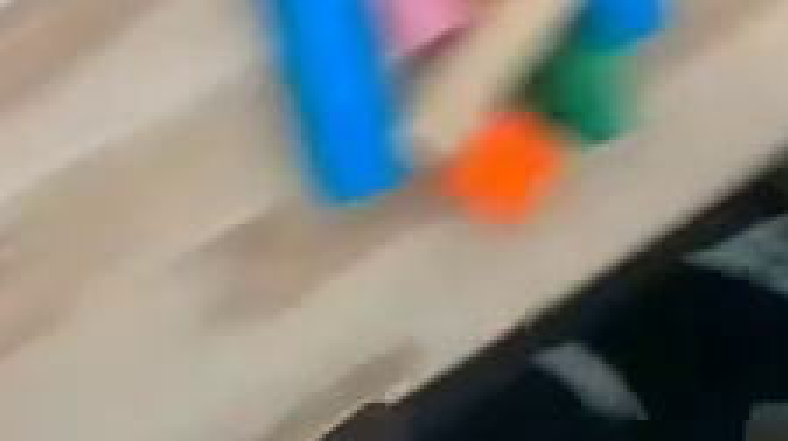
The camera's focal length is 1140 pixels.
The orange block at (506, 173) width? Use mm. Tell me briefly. In reality, the orange block at (506, 173) is 36 millimeters wide.
